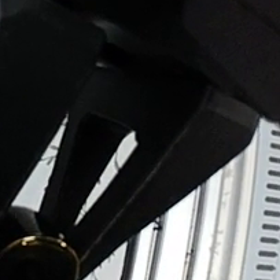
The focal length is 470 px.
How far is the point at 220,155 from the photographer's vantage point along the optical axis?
11.0 centimetres

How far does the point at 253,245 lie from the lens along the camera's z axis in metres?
0.36

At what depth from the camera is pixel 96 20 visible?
0.285 feet

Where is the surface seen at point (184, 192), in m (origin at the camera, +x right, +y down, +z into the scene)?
(0.011, 0.013, 0.113)

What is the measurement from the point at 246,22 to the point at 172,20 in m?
0.04

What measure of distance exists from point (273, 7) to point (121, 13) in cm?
4.6

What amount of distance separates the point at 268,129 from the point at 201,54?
0.30 m

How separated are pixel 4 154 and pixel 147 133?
35 mm

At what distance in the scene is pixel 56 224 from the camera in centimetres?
13.3

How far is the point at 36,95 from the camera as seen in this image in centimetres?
8.7

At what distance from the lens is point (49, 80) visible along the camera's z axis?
86mm

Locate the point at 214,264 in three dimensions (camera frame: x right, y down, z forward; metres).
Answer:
(0.059, 0.096, 0.353)

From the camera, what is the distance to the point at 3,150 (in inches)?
3.57

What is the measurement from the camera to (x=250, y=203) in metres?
0.37

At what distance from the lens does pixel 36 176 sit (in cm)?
32.9

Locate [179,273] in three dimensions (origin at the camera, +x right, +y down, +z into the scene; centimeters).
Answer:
(3.1, 10.0, 34.5)

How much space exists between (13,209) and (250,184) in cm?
28.8
